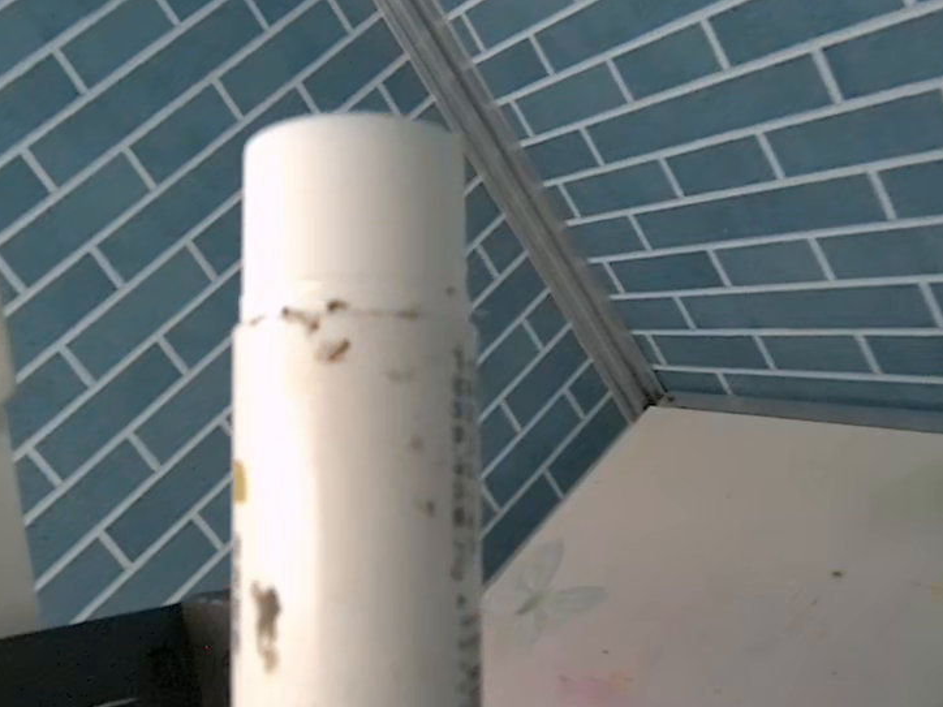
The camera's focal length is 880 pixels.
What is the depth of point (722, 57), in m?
0.581
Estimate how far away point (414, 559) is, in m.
0.080
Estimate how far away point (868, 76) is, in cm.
51.4
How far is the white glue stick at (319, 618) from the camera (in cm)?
8.2
